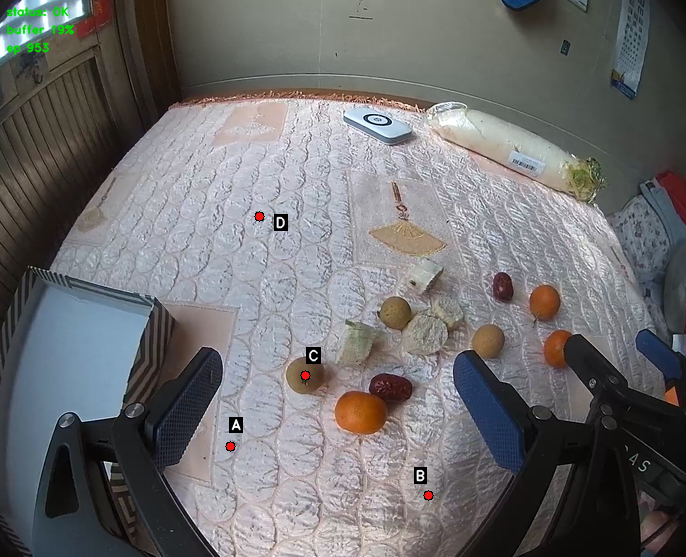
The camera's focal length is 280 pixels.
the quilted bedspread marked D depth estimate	26.3 centimetres.
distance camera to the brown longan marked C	16.7 centimetres.
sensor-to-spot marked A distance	15.3 centimetres.
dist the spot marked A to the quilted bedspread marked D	20.6 centimetres.
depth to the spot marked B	14.3 centimetres.
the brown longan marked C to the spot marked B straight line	12.3 centimetres.
